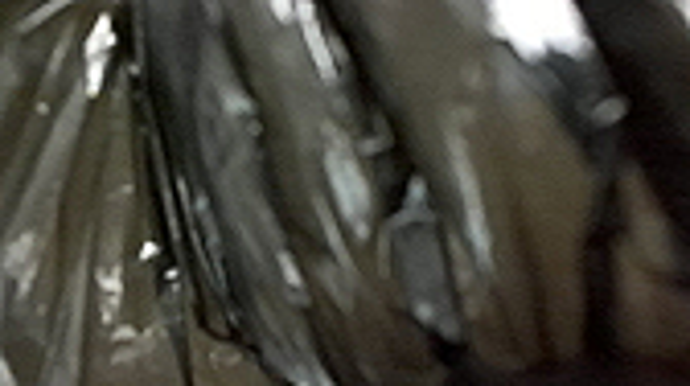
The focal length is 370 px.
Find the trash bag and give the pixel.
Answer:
[248, 186]

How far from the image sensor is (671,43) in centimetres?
11.8
